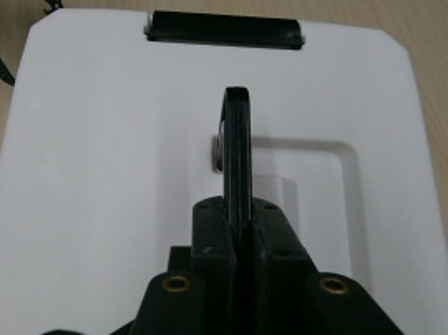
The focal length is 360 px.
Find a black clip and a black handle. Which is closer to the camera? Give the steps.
Black clip: pixel (224, 29), depth ≈ 15.6 cm
Black handle: pixel (238, 150), depth ≈ 10.1 cm
Depths: 10.1 < 15.6
Answer: black handle
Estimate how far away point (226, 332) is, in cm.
7.6
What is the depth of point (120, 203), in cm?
12.4
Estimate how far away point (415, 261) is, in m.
0.123
